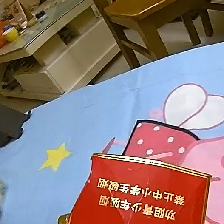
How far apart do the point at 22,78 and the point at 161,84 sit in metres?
1.523

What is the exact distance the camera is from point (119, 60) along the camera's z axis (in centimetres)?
163.9

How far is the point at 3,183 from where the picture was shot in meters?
0.391

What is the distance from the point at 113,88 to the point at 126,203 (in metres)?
0.314

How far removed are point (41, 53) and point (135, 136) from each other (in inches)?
49.17

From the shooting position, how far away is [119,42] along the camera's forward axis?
1.198 metres

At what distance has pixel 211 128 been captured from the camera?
0.839 feet

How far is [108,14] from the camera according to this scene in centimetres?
98.7

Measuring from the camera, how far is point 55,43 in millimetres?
1461

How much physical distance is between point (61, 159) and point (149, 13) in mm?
578

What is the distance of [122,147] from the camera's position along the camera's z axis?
0.989ft

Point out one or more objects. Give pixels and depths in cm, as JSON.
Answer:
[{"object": "white low table", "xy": [44, 58], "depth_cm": 143.4}]

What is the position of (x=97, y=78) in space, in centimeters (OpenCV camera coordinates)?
(-8.9, -21.3, 161.7)

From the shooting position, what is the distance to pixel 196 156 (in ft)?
0.780

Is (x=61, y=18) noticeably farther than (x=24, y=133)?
Yes

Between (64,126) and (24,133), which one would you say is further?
(24,133)

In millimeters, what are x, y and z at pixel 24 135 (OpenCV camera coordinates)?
(-166, 39, 473)

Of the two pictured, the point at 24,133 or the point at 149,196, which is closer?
the point at 149,196
